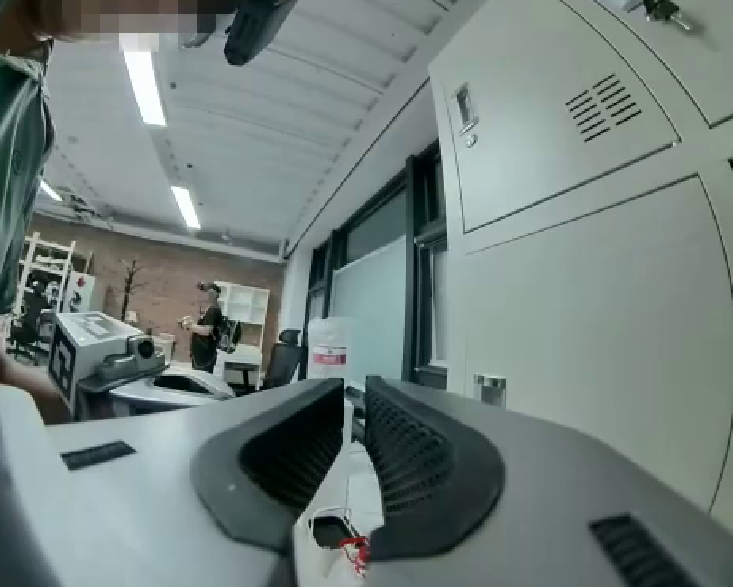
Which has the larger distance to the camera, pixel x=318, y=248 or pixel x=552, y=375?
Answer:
pixel x=318, y=248
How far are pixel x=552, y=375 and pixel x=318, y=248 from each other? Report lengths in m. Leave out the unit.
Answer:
3.85
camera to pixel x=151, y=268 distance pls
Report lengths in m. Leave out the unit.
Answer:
3.41
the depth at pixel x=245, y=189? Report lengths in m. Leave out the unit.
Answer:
2.63
